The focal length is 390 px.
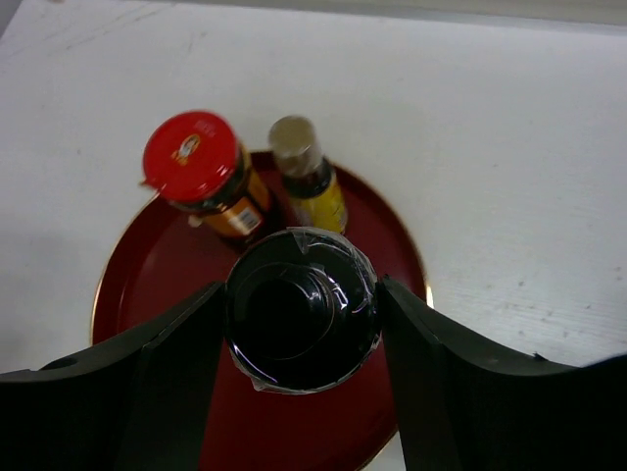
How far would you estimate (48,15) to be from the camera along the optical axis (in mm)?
527

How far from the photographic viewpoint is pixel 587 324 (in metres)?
0.31

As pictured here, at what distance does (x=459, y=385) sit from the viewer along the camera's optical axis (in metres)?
0.07

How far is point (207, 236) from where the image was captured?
0.38 m

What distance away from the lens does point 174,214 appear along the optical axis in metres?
0.39

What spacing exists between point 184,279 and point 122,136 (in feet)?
0.64

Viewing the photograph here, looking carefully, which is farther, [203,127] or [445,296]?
[445,296]

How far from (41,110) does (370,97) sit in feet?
1.33

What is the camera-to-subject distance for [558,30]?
38.9 centimetres

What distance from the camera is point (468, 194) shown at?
35.3cm

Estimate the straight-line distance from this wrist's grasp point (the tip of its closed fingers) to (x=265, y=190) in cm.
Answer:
18.7

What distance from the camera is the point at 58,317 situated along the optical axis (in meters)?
0.38

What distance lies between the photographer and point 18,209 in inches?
17.00

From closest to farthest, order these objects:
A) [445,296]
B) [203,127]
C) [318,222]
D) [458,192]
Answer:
[203,127] < [318,222] < [445,296] < [458,192]

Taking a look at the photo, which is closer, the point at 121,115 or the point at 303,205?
the point at 303,205

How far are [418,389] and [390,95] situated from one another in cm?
35.9

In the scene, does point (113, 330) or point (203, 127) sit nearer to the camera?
point (203, 127)

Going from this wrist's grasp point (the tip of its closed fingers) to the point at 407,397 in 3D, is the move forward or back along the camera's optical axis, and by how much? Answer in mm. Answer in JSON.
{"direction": "back", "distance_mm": 43}

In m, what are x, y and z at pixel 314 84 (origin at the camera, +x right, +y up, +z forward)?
(0.000, 0.166, 0.416)

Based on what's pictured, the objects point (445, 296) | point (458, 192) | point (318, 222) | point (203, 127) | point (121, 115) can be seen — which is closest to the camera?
point (203, 127)

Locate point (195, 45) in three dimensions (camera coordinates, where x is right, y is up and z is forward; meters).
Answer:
(-0.145, 0.233, 0.462)

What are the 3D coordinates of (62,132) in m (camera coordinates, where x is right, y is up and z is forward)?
(-0.302, 0.127, 0.455)

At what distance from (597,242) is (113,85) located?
0.54 meters

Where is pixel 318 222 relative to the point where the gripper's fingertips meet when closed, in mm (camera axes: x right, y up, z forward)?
(8, 32, 152)

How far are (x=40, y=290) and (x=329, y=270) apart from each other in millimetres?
396

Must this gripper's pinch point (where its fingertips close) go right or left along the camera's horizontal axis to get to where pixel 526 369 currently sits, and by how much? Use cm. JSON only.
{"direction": "right", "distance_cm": 4.0}

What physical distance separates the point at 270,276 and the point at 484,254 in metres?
0.27
